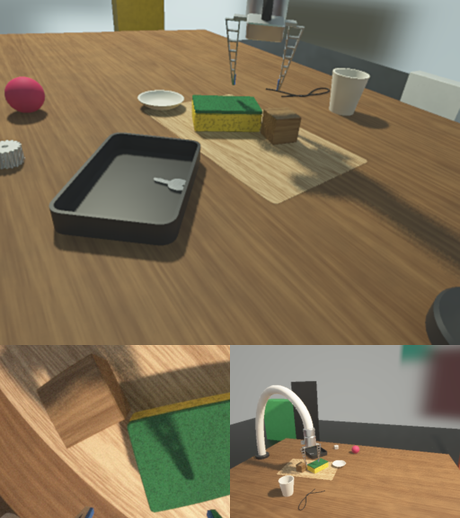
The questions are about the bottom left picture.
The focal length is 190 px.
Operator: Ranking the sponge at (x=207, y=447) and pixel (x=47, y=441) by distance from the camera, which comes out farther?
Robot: pixel (x=47, y=441)
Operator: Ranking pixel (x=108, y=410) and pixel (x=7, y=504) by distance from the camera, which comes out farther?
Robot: pixel (x=7, y=504)
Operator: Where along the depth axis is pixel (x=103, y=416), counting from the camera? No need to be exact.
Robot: 114 mm
